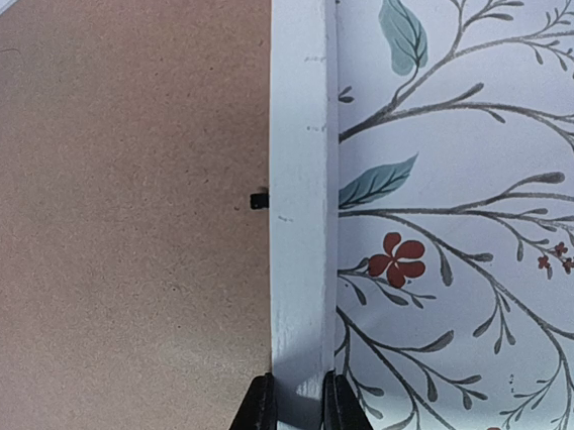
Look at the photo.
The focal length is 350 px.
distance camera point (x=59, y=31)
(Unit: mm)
Its depth is about 120 millimeters.
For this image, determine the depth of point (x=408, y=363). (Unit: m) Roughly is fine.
That's 0.09 meters.
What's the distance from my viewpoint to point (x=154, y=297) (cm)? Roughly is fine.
Depth: 11 centimeters.
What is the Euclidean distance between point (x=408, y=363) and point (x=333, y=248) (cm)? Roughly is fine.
4 centimeters
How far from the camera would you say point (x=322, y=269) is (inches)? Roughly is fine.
Looks like 3 inches.
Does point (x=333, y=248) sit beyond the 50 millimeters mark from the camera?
Yes.
